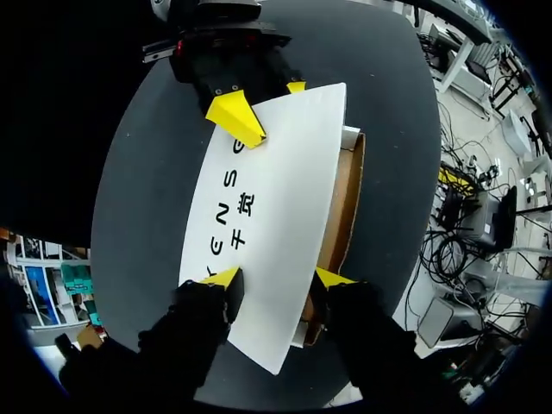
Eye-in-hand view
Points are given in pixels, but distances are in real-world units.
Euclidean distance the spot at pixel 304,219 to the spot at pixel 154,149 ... 0.30 metres
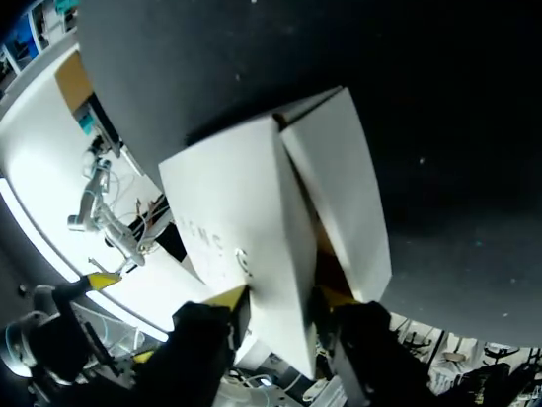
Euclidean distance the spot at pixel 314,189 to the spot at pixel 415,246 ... 0.08 metres
